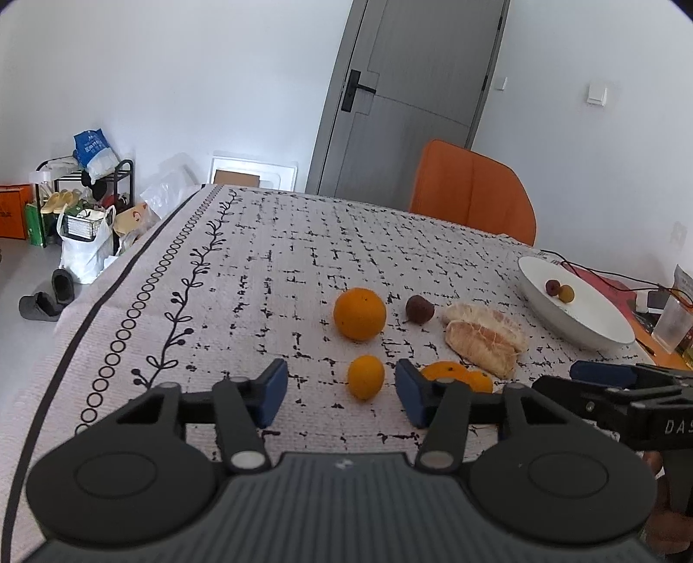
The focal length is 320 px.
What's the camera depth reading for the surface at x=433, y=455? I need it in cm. 6.1
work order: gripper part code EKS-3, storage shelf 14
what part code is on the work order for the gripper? it's EKS-3
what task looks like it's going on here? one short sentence the gripper seems to be reaching to pick up a small orange fruit.
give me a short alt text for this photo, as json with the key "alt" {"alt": "a black gripper over a patterned tablecloth with small round fruit and a white bowl"}
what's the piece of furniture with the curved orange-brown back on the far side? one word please chair
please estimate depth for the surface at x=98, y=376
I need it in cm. 14.2
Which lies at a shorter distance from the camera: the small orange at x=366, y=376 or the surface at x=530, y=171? small orange at x=366, y=376
